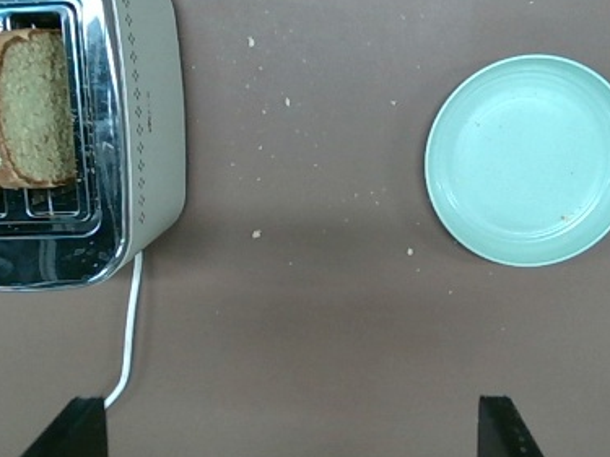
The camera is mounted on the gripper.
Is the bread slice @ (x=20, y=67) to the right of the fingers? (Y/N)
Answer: N
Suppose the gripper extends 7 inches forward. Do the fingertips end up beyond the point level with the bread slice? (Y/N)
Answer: N
